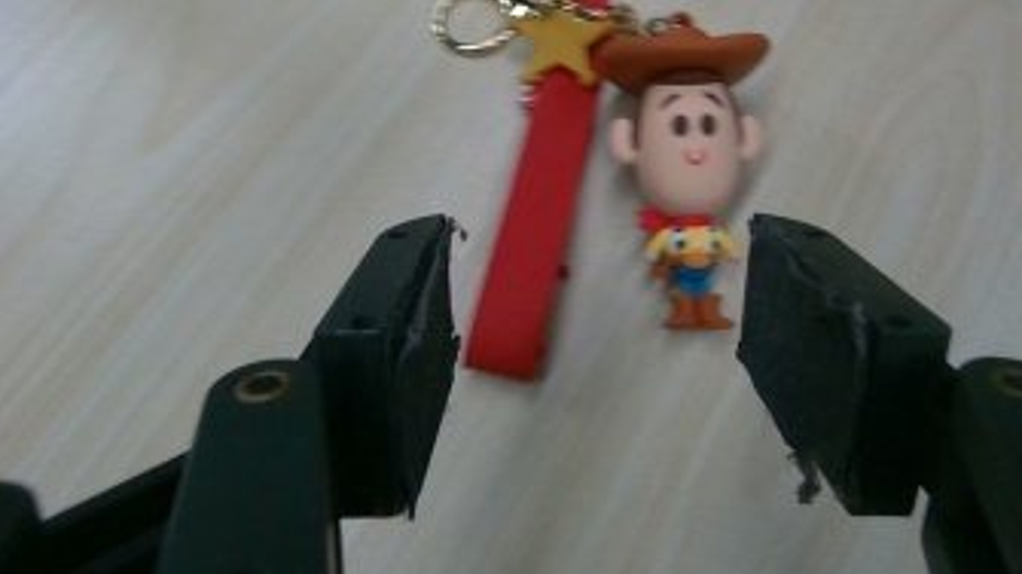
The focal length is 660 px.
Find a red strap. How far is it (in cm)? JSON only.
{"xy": [526, 270], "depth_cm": 15.3}
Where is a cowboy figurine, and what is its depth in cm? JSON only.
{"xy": [687, 145], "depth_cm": 14.7}
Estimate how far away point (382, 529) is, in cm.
14.4
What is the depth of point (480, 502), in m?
0.146
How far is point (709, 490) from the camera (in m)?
0.145
